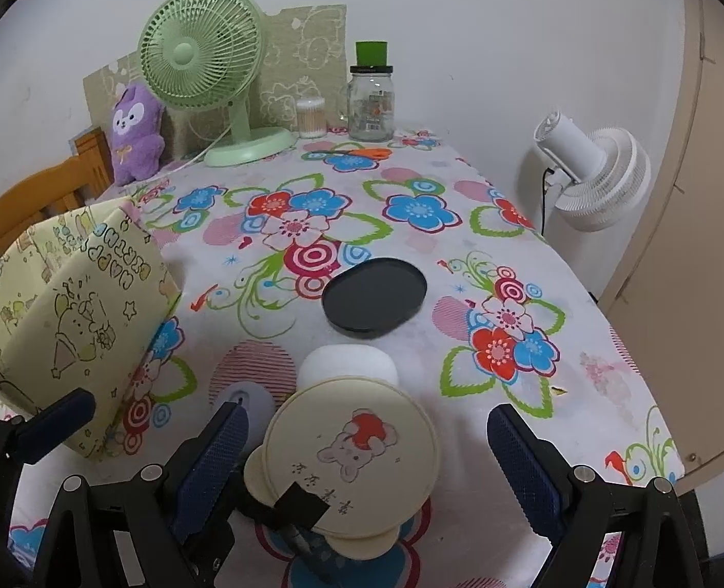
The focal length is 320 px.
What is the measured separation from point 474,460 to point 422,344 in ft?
0.262

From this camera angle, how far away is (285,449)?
113 millimetres

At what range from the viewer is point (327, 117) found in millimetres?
582

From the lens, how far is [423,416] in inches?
4.93

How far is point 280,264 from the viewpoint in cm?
25.5

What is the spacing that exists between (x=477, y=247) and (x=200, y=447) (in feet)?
0.864

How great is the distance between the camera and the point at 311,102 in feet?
1.635

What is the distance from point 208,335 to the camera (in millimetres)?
202

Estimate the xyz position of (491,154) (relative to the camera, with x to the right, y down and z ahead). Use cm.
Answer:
(31.7, -35.2, 68.1)

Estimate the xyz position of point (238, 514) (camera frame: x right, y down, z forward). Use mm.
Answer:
(-62, 107, 119)

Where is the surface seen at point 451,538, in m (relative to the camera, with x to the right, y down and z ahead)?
(0.042, 0.112, 0.109)

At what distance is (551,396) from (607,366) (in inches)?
2.51

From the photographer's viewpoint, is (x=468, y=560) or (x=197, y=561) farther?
(x=468, y=560)

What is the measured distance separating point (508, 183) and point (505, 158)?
0.258 ft

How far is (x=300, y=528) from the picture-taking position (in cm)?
11.6

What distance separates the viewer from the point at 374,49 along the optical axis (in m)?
0.396

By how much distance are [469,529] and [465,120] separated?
74.3cm

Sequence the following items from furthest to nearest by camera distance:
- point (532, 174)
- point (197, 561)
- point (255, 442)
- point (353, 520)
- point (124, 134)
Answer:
point (532, 174)
point (124, 134)
point (255, 442)
point (353, 520)
point (197, 561)

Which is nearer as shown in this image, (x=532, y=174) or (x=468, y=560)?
(x=468, y=560)

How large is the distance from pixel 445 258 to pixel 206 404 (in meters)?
0.211

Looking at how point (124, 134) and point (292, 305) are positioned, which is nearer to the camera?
point (292, 305)

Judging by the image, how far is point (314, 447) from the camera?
115mm

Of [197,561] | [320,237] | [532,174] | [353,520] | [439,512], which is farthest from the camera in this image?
[532,174]
